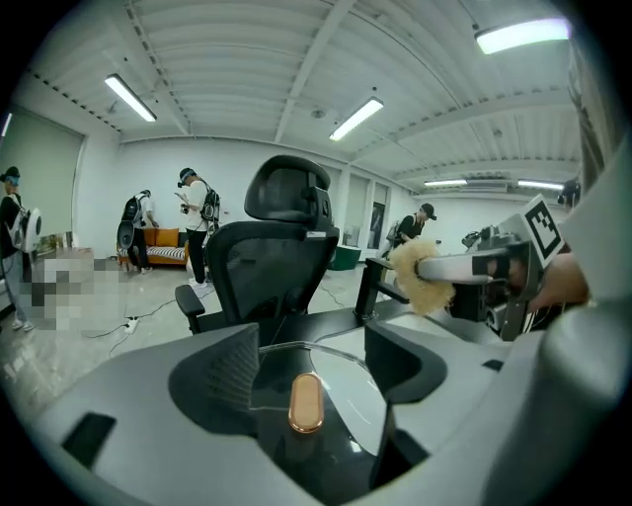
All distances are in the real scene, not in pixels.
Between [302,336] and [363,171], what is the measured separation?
452.3 centimetres

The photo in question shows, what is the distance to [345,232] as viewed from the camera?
4.143 metres

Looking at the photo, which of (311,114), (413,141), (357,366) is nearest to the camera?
(357,366)

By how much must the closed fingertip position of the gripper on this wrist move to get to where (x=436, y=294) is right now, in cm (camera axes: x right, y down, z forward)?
(12.8, -0.4, 2.6)

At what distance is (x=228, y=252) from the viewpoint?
0.281 metres

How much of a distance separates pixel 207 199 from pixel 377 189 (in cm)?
434.9

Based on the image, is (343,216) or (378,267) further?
(343,216)

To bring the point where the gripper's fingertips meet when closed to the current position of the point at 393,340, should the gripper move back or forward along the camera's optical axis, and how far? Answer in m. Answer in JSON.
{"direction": "back", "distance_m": 0.053}

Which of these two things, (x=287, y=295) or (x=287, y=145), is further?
(x=287, y=145)

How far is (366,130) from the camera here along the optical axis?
232.3 centimetres

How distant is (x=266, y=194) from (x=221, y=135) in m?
3.590

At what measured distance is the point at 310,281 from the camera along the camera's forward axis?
658 mm

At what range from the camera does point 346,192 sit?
3.758m

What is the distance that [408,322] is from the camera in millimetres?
412

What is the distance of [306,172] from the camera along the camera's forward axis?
1.328 ft

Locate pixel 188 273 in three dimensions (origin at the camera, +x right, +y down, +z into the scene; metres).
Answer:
(-2.181, 0.402, 2.077)

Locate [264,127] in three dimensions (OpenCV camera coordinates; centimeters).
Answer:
(-106.0, -252.0, 247.6)

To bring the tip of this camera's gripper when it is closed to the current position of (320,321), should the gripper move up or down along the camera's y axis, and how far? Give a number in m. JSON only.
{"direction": "down", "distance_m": 0.146}

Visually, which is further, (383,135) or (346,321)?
(383,135)

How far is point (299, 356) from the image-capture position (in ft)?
0.865

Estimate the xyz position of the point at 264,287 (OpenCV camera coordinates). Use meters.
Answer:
(-0.154, 0.111, 0.425)

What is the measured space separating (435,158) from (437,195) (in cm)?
163.5

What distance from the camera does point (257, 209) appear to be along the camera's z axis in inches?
12.66

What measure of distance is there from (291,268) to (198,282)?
6.956ft

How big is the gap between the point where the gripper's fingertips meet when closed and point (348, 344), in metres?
0.278

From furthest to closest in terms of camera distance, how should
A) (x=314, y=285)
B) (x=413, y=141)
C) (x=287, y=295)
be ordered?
(x=413, y=141)
(x=314, y=285)
(x=287, y=295)

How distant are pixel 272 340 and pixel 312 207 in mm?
349
